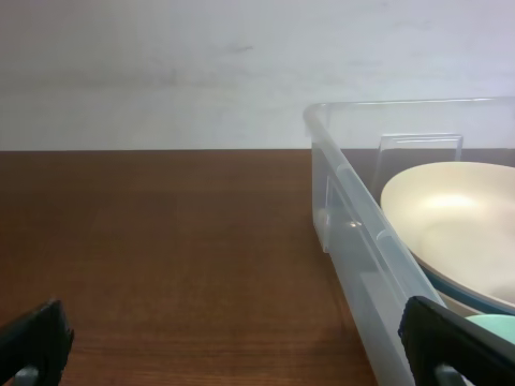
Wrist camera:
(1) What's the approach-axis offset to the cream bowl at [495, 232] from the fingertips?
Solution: ~8.8 inches.
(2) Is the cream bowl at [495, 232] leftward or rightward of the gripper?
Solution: Right.
